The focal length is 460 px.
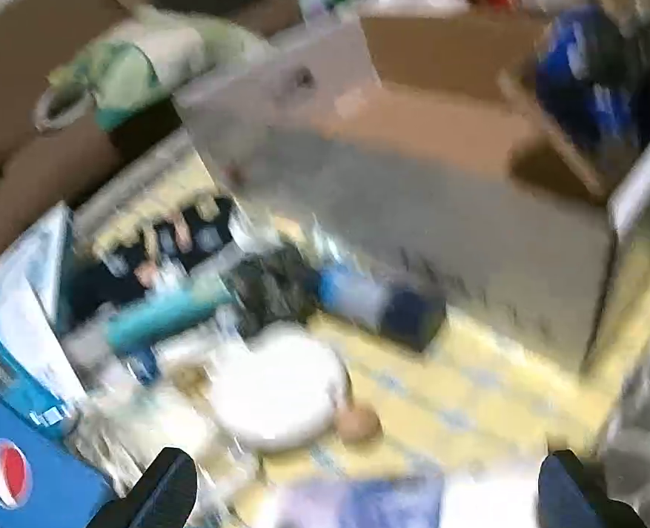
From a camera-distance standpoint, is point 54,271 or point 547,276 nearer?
point 547,276

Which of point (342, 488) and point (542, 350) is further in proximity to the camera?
point (542, 350)

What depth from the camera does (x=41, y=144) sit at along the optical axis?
103.9 centimetres

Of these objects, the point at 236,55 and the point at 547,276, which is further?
the point at 236,55

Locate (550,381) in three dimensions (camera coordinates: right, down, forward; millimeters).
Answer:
(119, 60, 216)

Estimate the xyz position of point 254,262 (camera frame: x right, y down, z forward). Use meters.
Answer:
(-0.042, -0.002, 0.273)

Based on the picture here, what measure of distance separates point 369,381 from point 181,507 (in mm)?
166

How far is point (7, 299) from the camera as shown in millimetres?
349

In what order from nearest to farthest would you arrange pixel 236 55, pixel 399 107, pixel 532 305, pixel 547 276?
pixel 547 276 → pixel 532 305 → pixel 399 107 → pixel 236 55

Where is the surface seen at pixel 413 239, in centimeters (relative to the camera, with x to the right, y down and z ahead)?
(4.9, -1.4, 25.2)

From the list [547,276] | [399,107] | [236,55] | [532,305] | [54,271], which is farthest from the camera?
[236,55]

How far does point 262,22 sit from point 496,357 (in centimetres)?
123.8

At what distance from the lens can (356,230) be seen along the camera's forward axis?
11.78 inches

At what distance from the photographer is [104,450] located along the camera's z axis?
0.791 ft

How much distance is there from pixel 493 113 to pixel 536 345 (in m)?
0.296

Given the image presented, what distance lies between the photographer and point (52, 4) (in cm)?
119.3

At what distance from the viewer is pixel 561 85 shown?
23.1 cm

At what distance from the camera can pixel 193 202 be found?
0.451 metres

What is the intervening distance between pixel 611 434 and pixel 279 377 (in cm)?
17.9

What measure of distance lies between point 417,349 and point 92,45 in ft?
4.810

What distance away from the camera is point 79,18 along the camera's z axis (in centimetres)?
125.5

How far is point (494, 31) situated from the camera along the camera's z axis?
0.376 meters

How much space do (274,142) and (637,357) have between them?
260mm
